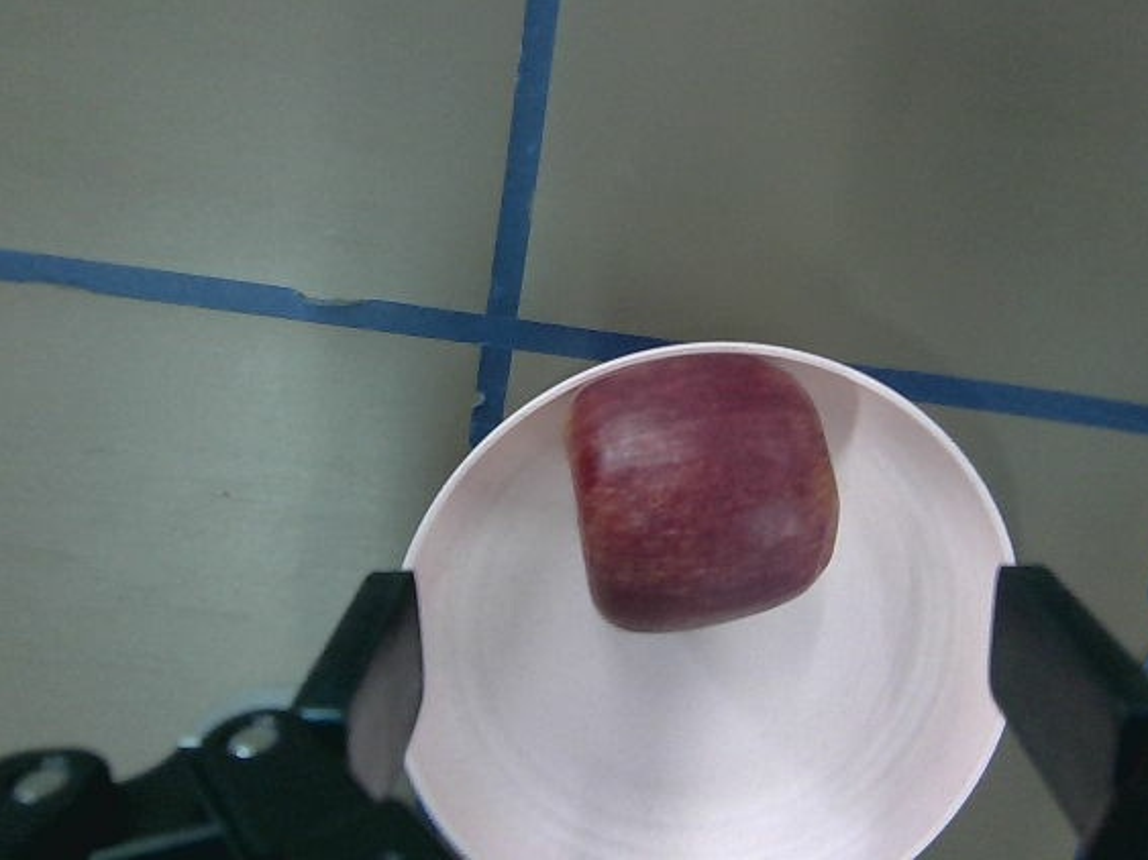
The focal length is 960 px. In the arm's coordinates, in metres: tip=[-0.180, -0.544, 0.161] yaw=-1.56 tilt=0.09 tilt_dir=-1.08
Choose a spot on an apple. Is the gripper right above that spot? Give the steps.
Apple: pixel (706, 492)
Where the gripper would land: (666, 482)
Offset right in the picture ~ 0.009 m
Offset up in the picture ~ -0.002 m
Picture right, in the arm's axes = (cos(yaw), sin(yaw)) = (cos(-1.56), sin(-1.56)) = (0.011, -1.000)
Picture up, in the arm's axes = (-sin(yaw), cos(yaw)) = (1.000, 0.011)
Move = offset right * picture right + offset up * picture up = 0.009 * (0.011, -1.000) + (-0.002) * (1.000, 0.011) = (-0.002, -0.009) m
New position = tip + move = (-0.180, -0.544) + (-0.002, -0.009) = (-0.182, -0.553) m
Length of the move = sqrt((-0.002)**2 + (-0.009)**2) = 0.009 m
Lined up (within 0.02 m)? 0.009 < 0.02, so yes
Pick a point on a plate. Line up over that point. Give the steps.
Plate: pixel (824, 726)
Where the gripper would land: (666, 482)
Offset right in the picture ~ 0.059 m
Offset up in the picture ~ -0.111 m
Picture right, in the arm's axes = (cos(yaw), sin(yaw)) = (cos(-1.56), sin(-1.56)) = (0.011, -1.000)
Picture up, in the arm's axes = (-sin(yaw), cos(yaw)) = (1.000, 0.011)
Move = offset right * picture right + offset up * picture up = 0.059 * (0.011, -1.000) + (-0.111) * (1.000, 0.011) = (-0.110, -0.060) m
New position = tip + move = (-0.180, -0.544) + (-0.110, -0.060) = (-0.290, -0.604) m
Length of the move = sqrt((-0.110)**2 + (-0.060)**2) = 0.125 m
Lined up before moving (within 0.02 m)? 0.125 >= 0.02, so no
